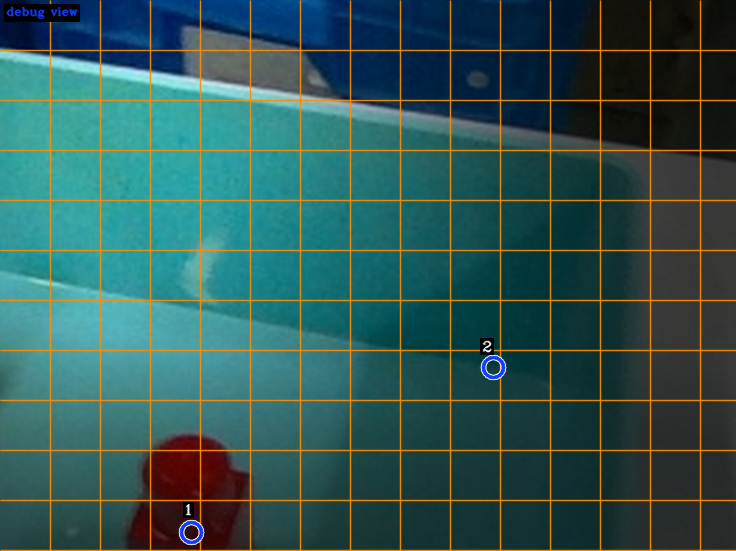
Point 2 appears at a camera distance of 43.5 cm.
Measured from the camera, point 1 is 32.4 cm away.
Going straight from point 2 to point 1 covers 15.4 cm.
